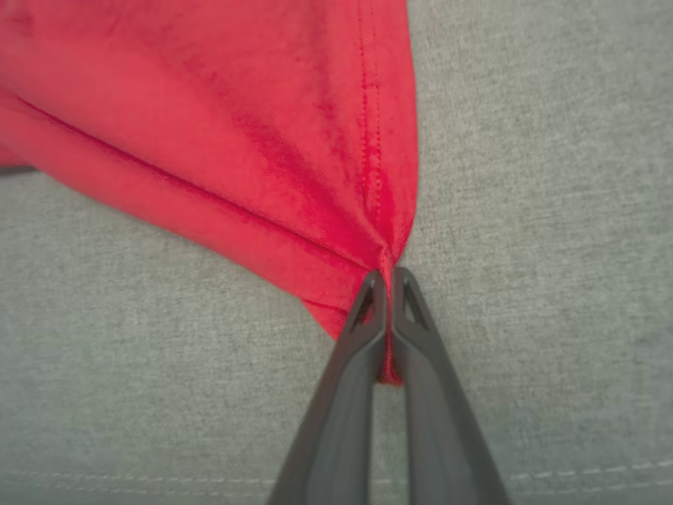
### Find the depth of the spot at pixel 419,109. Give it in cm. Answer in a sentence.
From the viewpoint of this photo, the spot at pixel 419,109 is 11.1 centimeters away.

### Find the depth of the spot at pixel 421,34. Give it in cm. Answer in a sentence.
From the viewpoint of this photo, the spot at pixel 421,34 is 11.7 centimeters away.

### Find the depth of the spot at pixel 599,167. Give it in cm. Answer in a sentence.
From the viewpoint of this photo, the spot at pixel 599,167 is 8.9 centimeters away.

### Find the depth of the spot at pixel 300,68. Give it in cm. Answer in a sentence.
From the viewpoint of this photo, the spot at pixel 300,68 is 12.4 centimeters away.

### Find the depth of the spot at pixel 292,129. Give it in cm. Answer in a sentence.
From the viewpoint of this photo, the spot at pixel 292,129 is 11.9 centimeters away.

